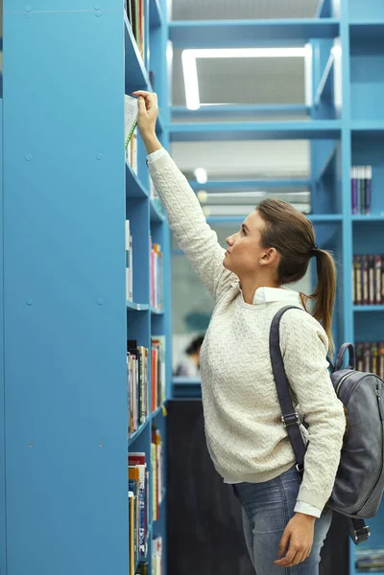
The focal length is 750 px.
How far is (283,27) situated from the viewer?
419 centimetres

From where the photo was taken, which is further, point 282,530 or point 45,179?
point 45,179

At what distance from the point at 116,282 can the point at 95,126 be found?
0.43 metres

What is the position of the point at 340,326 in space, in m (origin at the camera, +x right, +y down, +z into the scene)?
(0.86, 0.23, 4.35)

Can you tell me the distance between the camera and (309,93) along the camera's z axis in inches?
214

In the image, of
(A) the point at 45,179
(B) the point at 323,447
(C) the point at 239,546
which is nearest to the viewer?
(B) the point at 323,447

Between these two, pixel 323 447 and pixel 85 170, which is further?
pixel 85 170

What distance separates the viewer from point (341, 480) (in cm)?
174

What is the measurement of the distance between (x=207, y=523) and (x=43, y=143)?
258cm

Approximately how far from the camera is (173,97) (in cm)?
862

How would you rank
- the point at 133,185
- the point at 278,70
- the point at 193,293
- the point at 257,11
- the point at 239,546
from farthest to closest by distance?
the point at 193,293 → the point at 278,70 → the point at 257,11 → the point at 239,546 → the point at 133,185

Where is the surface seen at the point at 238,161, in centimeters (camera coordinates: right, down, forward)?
(68, -183, 1091)

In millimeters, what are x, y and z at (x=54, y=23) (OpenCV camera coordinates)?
(-378, -726, 2061)

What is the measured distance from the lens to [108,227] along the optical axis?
6.67 ft

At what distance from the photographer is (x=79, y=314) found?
79.2 inches

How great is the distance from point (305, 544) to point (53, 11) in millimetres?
1521

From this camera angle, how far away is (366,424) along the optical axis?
1.73 m

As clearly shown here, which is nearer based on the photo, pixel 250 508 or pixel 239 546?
pixel 250 508

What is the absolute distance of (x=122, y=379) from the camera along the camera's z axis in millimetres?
2016

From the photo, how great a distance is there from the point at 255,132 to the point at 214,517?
6.93 ft

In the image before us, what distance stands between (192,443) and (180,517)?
40cm

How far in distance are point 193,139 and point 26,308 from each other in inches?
100

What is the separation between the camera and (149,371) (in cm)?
291
